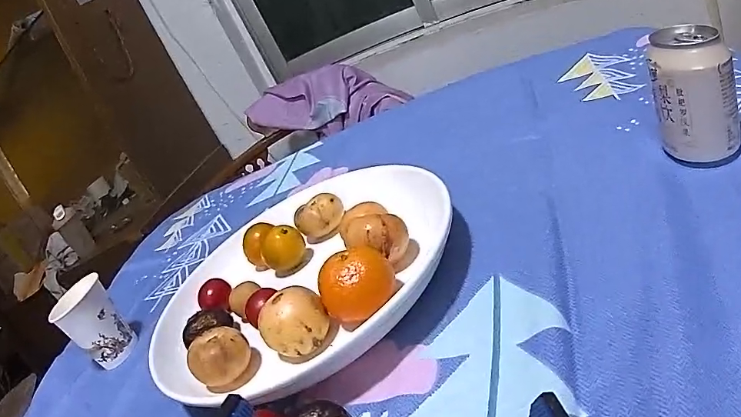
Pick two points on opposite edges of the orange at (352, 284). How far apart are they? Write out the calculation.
Physical size ≈ 4.6 cm
Opposite edges: (325, 307), (385, 257)
Size in pixels = √((385 − 325)² + (307 − 257)²) = 78 px
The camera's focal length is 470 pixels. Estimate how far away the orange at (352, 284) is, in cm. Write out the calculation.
Depth = focal length × physical size ÷ size in pixels = 470 × 4.6 ÷ 78 = 27.7 cm
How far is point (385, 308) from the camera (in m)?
0.247
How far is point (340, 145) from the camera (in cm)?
60.6
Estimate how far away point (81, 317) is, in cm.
38.8
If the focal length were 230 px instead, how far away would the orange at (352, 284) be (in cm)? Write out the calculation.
Depth = focal length × physical size ÷ size in pixels = 230 × 4.6 ÷ 78 = 13.6 cm
